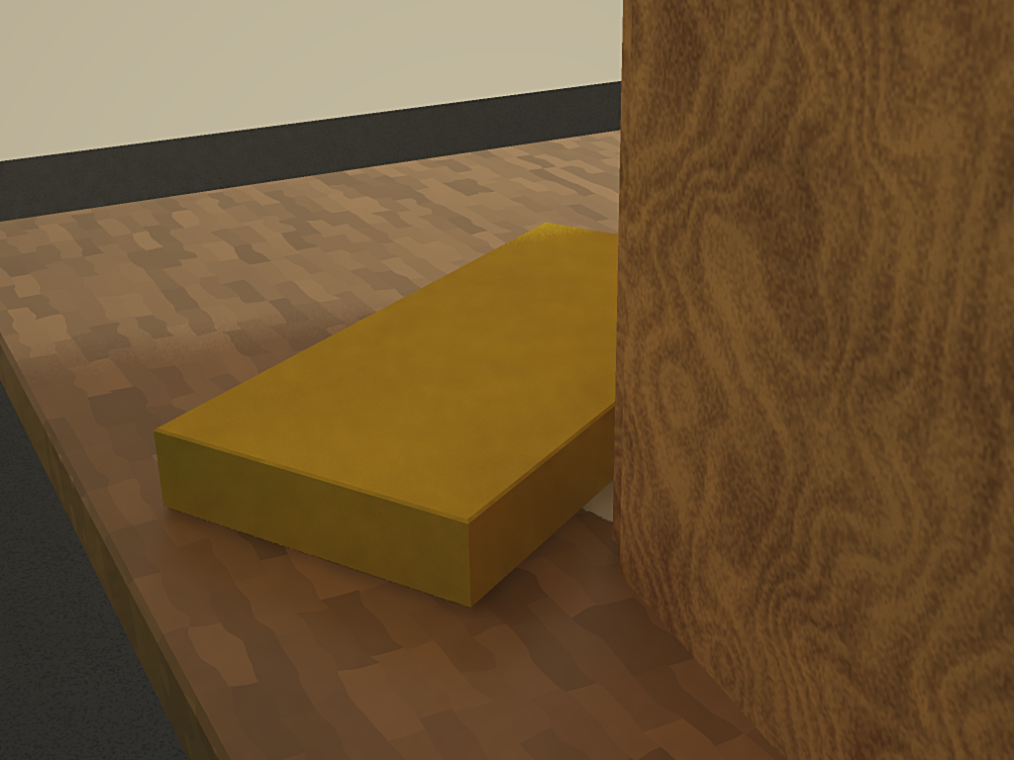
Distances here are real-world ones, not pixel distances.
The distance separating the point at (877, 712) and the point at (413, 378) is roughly 22.1 cm.
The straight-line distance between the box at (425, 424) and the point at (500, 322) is 9.0 cm.
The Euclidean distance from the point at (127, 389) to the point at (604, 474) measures 20.1 cm.
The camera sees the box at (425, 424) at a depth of 43.0 cm.
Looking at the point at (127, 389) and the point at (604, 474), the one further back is the point at (127, 389).
